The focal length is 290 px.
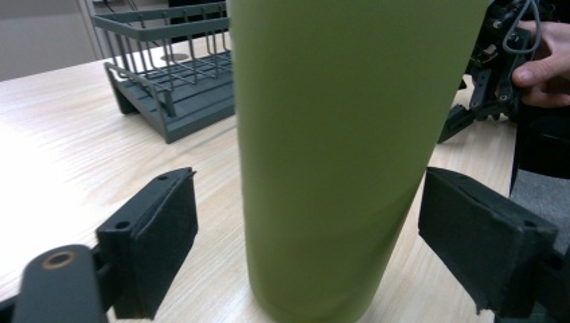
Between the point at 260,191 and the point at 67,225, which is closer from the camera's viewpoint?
the point at 260,191

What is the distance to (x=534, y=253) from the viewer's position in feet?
0.203

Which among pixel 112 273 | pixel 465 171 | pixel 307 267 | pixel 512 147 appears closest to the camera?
pixel 112 273

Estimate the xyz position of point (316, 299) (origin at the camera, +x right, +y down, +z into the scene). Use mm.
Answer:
(13, 57, 120)

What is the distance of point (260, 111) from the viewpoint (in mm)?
72

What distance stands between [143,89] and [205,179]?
14.0 centimetres

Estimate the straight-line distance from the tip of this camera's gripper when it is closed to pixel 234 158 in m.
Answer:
0.165

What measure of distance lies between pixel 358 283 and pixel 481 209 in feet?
0.206

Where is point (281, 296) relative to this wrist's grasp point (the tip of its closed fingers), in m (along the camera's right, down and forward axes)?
(-0.011, 0.052, 0.014)

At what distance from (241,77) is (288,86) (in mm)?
16

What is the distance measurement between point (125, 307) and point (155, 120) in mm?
245

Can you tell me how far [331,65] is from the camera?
0.190 feet

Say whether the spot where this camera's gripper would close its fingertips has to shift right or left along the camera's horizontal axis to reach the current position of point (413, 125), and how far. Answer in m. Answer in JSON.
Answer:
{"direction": "right", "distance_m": 0.020}

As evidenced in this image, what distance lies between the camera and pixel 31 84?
0.404 metres

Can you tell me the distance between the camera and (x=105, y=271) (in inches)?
2.43

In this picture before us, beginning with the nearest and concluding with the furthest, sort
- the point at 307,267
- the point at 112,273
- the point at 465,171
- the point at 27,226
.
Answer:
1. the point at 112,273
2. the point at 307,267
3. the point at 27,226
4. the point at 465,171

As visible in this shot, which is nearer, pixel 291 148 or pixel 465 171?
pixel 291 148

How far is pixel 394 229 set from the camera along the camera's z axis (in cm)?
9.0

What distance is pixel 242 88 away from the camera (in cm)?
7.5

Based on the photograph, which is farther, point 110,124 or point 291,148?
point 110,124

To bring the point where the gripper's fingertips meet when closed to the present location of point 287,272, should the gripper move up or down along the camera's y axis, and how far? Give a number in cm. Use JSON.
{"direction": "down", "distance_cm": 3.6}

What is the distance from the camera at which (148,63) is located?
488 millimetres

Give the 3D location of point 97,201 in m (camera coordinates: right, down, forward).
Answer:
(-0.142, 0.030, 0.219)

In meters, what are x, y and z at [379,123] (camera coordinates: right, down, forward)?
(0.021, -0.008, 0.064)

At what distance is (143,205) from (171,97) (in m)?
0.234

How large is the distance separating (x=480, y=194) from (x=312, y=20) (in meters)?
0.061

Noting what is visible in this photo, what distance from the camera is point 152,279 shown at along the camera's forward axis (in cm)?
7.1
